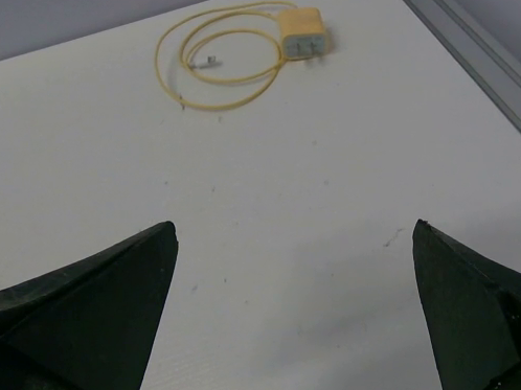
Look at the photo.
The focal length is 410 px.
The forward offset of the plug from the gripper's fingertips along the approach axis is 25.6 cm.
